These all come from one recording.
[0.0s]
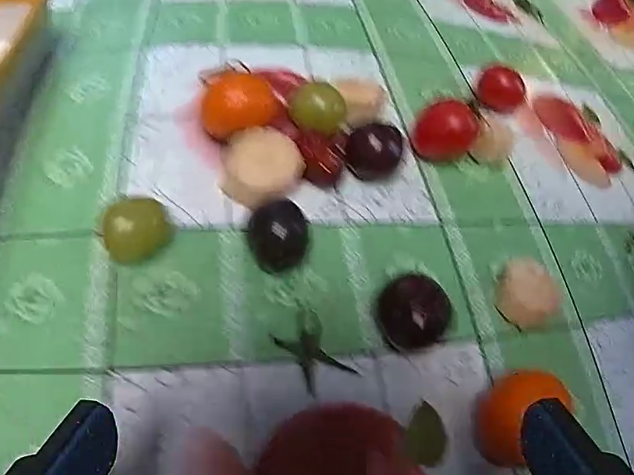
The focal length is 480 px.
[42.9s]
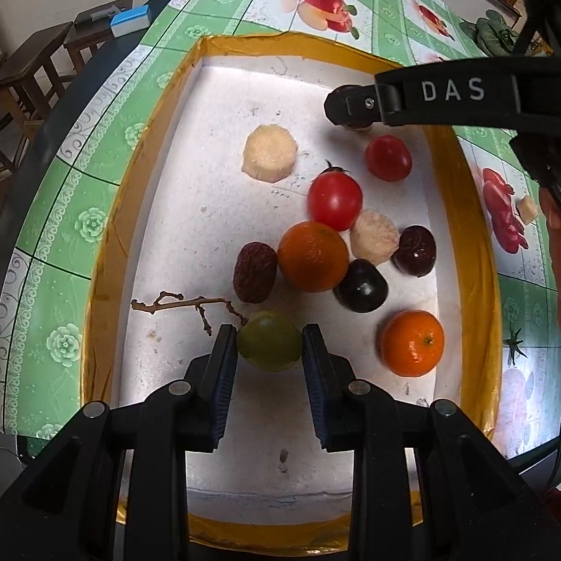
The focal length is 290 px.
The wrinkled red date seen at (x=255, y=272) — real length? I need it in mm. 30
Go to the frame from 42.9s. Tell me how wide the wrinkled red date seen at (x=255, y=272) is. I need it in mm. 20
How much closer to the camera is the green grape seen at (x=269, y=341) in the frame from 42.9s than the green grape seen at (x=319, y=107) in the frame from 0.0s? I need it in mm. 105
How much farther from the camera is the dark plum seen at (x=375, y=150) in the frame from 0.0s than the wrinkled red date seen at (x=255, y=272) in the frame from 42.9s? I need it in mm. 70
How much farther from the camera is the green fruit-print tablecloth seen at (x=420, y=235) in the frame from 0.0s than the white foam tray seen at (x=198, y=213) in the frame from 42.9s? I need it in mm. 53
